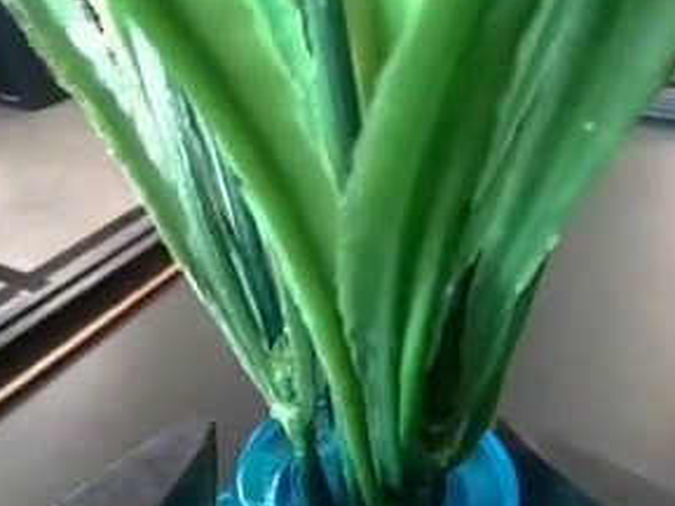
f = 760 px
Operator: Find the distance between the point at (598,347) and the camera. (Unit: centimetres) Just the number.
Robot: 30.6
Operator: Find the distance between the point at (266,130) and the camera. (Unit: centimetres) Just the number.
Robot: 6.5
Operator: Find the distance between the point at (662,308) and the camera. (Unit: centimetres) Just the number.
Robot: 33.0
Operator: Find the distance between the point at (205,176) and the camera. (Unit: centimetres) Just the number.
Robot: 7.6
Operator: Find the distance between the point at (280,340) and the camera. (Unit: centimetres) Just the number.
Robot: 8.6
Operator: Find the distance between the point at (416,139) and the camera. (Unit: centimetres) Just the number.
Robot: 6.4
